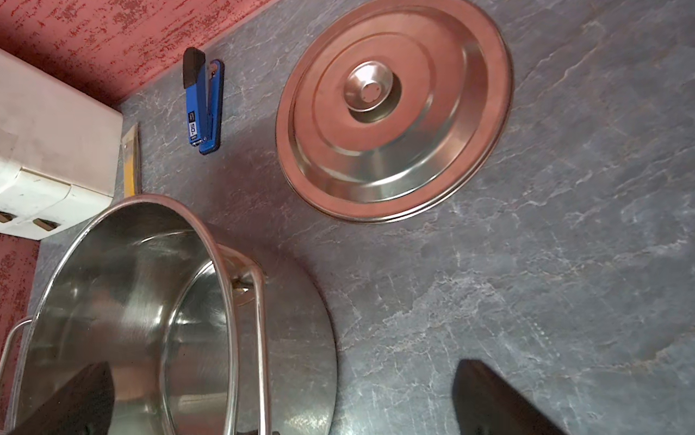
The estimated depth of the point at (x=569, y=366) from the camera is 310 millimeters.
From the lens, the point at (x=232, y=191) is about 479 millimeters away.
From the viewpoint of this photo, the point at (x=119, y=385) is 390 millimeters away.
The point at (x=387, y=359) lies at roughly 358 millimeters from the camera.
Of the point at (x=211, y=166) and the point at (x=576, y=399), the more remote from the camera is the point at (x=211, y=166).
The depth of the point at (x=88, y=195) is 553 millimeters.
